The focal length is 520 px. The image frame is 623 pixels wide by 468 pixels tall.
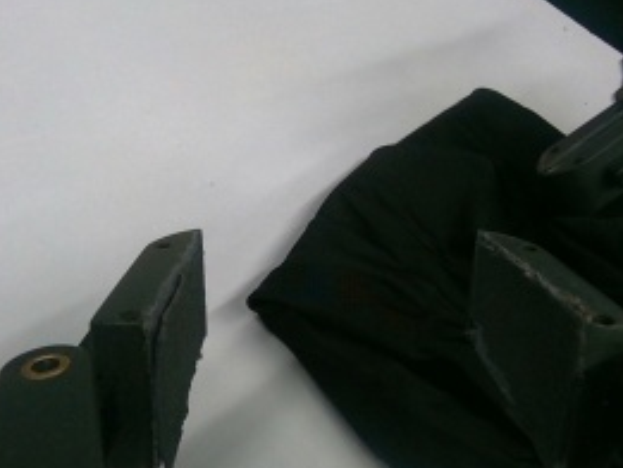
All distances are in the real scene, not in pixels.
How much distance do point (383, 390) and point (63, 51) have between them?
179 millimetres

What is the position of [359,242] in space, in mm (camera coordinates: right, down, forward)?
(17, 3, 184)

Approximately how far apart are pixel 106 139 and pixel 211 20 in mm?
103

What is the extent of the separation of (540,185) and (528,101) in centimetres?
13.8

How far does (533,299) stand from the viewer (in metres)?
0.084

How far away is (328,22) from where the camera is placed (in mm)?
292

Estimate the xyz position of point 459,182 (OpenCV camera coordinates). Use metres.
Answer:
(0.061, -0.021, 0.216)

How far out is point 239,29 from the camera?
0.259 m

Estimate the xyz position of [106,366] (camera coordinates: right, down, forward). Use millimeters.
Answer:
(-27, 18, 68)

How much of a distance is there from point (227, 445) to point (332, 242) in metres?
0.077

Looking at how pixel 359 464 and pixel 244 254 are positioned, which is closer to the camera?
pixel 359 464

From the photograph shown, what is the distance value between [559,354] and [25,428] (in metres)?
0.070

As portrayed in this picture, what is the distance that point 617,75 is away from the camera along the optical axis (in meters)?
0.379

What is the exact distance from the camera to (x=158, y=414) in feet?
0.233

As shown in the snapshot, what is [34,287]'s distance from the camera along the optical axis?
14.2 centimetres

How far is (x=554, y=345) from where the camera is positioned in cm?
7.8

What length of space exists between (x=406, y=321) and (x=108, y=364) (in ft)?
0.359

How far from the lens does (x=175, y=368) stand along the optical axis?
0.262ft

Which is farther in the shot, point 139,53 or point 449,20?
point 449,20

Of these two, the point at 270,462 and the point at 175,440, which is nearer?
the point at 175,440

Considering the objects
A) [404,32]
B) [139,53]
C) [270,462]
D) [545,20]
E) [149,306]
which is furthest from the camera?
[545,20]

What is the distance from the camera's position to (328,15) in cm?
29.7

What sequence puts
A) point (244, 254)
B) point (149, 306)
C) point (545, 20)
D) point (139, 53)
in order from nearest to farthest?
point (149, 306) < point (244, 254) < point (139, 53) < point (545, 20)
